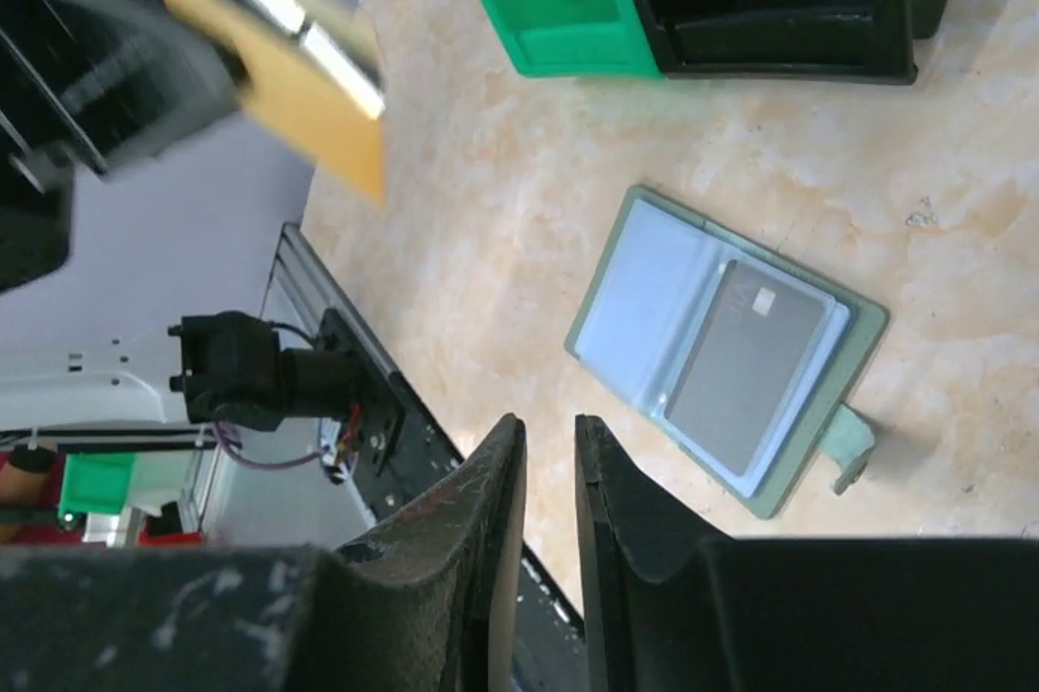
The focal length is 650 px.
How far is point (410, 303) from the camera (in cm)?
55.0
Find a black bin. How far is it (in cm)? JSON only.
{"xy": [828, 24], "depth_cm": 23.3}
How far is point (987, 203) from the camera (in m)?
0.230
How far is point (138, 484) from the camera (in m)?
1.014
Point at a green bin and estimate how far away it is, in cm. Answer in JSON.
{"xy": [562, 12], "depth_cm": 34.6}
